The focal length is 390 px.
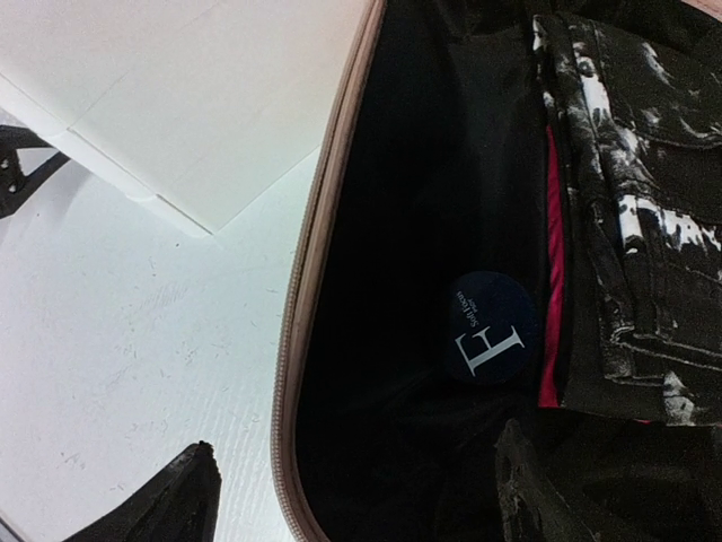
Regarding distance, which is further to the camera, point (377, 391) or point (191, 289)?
point (191, 289)

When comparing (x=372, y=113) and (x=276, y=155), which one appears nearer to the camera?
(x=372, y=113)

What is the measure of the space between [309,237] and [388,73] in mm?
108

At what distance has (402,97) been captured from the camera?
210mm

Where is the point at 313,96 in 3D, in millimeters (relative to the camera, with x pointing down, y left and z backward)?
(-108, 25, -221)

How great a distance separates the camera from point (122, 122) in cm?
13.5

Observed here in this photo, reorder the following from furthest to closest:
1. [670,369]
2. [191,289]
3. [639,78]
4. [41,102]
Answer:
[191,289]
[639,78]
[670,369]
[41,102]

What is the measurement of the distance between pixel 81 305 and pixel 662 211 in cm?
41.1

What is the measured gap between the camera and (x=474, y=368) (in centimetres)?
19.7

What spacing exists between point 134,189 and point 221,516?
0.223 m

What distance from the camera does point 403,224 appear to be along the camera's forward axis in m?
0.228

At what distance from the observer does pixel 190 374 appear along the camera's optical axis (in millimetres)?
251

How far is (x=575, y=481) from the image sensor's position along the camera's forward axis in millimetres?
173

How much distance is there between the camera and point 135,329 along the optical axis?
26.2 centimetres

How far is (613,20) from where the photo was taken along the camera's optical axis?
0.721 feet

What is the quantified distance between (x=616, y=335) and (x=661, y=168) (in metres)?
0.103

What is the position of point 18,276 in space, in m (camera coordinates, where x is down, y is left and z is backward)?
(0.004, 0.332, -0.285)

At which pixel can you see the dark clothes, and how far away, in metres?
[632, 226], 0.156 metres
